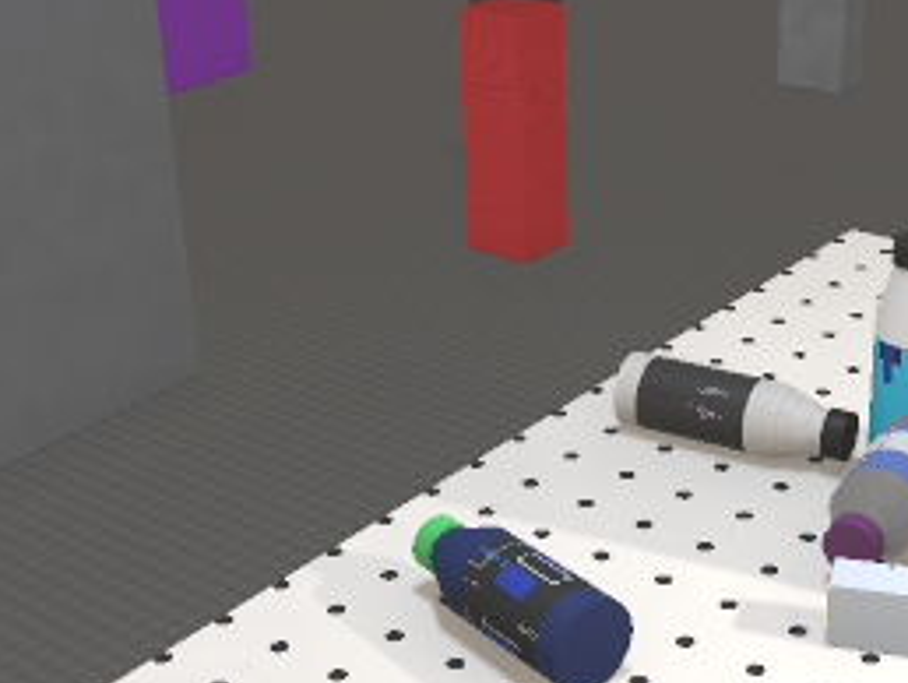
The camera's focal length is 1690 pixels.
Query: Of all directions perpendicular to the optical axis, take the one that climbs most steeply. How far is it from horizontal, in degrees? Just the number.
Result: 66
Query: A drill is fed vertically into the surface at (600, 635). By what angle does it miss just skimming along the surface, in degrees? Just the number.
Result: 0
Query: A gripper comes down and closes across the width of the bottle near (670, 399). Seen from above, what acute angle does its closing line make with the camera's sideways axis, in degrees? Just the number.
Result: 56
